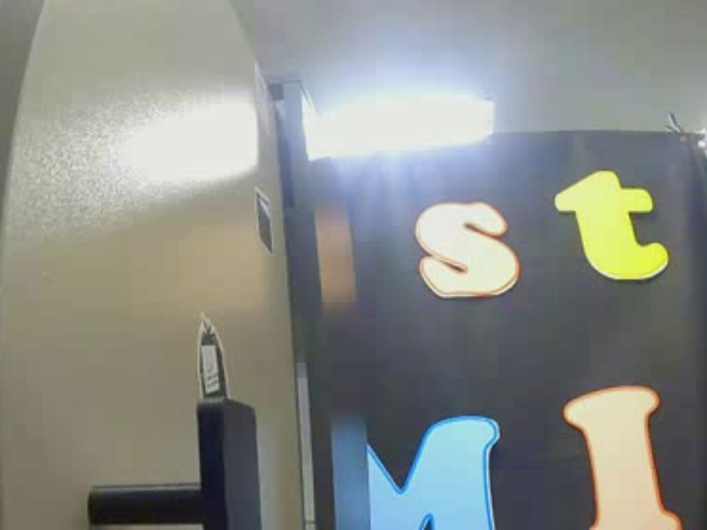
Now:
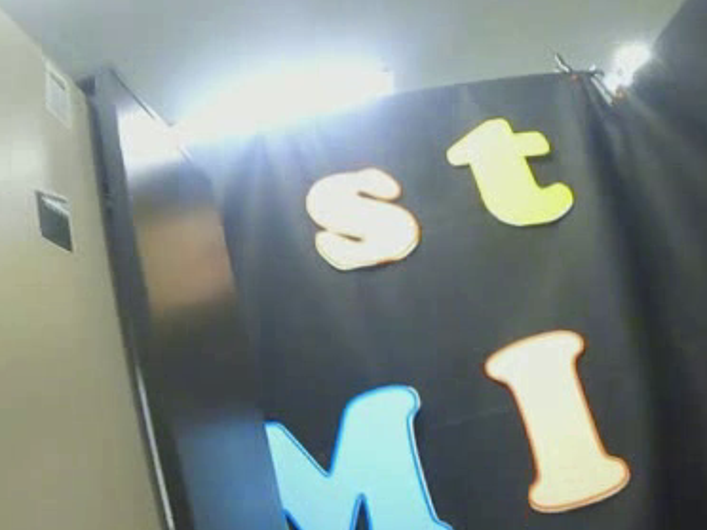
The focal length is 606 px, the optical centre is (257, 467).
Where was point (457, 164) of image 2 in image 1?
[562, 210]
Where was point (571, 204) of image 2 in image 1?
[665, 264]
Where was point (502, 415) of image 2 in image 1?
[573, 458]
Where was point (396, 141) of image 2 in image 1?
[508, 179]
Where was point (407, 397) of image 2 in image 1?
[487, 429]
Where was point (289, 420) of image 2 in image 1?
[374, 435]
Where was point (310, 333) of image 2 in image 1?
[405, 354]
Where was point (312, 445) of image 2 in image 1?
[390, 461]
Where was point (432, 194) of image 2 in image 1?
[535, 236]
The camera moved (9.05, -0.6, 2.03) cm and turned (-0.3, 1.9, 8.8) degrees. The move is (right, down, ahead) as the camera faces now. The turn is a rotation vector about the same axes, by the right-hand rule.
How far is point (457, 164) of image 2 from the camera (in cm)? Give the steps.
Same point in image 1: (562, 210)
Lens distortion: too large to triangulate
Depth by eye ≈ 93.1 cm
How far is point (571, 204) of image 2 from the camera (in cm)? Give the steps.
Same point in image 1: (665, 264)
Lens distortion: too large to triangulate
Depth by eye ≈ 84.7 cm
